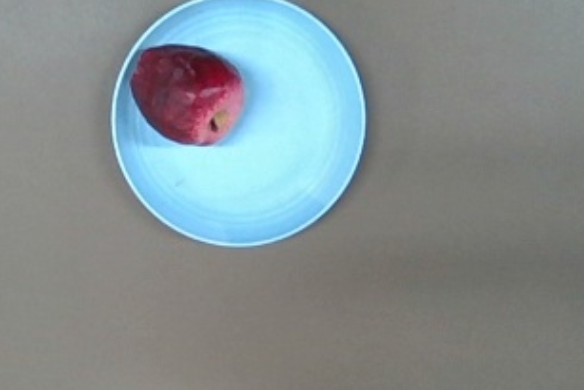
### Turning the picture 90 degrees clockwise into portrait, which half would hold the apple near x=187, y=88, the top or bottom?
top

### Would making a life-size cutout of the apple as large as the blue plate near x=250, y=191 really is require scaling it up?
yes

